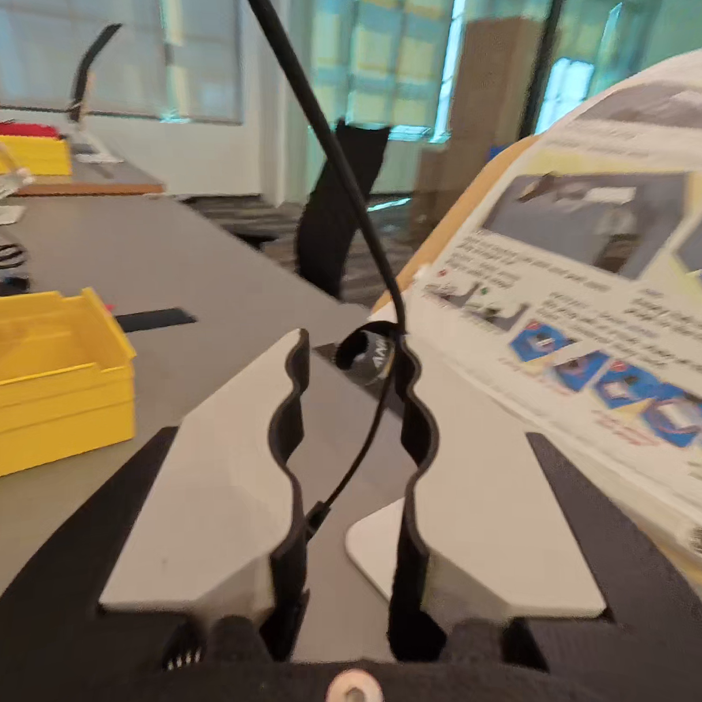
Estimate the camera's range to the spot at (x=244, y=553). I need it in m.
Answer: That's 0.067 m.
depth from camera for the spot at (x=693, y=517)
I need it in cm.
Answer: Somewhere near 19.7 cm.
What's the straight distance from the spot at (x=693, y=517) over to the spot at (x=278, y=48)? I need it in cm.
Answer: Around 23.3 cm, point to point.
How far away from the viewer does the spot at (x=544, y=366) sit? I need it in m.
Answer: Maybe 0.279 m.
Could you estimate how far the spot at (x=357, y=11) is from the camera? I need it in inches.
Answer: Roughly 203.1 in from the viewpoint.
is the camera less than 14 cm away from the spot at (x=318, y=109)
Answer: yes
